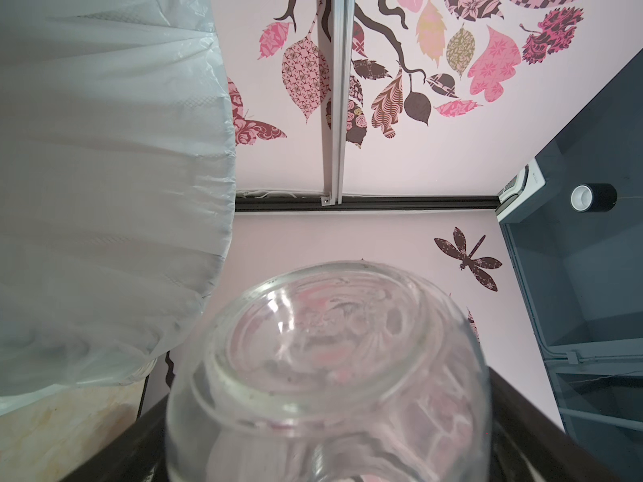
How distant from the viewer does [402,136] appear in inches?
24.54

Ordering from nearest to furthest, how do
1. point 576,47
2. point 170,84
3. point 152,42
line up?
point 152,42, point 170,84, point 576,47

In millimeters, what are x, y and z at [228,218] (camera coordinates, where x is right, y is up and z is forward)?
(-95, 23, 286)

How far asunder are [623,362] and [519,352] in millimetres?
2226

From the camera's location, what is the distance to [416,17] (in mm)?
400

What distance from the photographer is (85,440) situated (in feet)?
1.523

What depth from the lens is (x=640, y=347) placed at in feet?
5.796

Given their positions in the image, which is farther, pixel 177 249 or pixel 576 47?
pixel 576 47

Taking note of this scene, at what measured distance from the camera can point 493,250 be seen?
31.24 inches

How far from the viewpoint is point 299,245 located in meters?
0.814

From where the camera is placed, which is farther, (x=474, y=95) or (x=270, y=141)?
(x=270, y=141)

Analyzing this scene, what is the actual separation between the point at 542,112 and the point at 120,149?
2.453ft

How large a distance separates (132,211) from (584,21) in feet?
2.227

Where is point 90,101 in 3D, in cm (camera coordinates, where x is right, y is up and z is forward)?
(-20.3, 11.6, 24.8)

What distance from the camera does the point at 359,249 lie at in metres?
0.806

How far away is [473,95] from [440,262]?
1.421ft

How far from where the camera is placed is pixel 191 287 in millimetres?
227

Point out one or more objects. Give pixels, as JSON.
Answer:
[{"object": "empty-looking jar", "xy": [327, 367]}]
